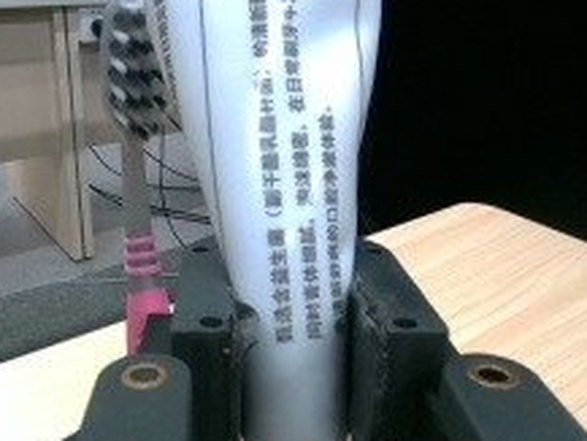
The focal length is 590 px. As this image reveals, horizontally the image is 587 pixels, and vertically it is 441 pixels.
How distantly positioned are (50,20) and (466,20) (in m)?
0.88

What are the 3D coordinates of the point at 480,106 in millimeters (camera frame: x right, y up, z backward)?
(343, 210, -1138)

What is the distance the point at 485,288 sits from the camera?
1.292ft

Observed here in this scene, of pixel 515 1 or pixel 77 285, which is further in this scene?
pixel 77 285

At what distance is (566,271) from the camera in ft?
1.39

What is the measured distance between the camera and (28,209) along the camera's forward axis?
177.5 centimetres

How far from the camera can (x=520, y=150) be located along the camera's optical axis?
1099 millimetres

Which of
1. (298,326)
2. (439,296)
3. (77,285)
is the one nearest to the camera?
(298,326)

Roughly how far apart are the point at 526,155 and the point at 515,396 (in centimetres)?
110.4

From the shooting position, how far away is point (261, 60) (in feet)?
0.26

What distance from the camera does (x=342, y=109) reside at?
0.08 meters

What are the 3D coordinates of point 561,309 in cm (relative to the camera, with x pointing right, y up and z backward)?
(16.4, -5.6, -37.8)

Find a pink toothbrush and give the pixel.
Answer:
(136, 160)

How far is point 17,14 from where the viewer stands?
4.010 feet

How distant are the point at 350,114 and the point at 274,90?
0.037ft

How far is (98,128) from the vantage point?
1.45 m

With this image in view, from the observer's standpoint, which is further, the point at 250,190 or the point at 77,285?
the point at 77,285

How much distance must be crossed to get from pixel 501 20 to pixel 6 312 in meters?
1.22
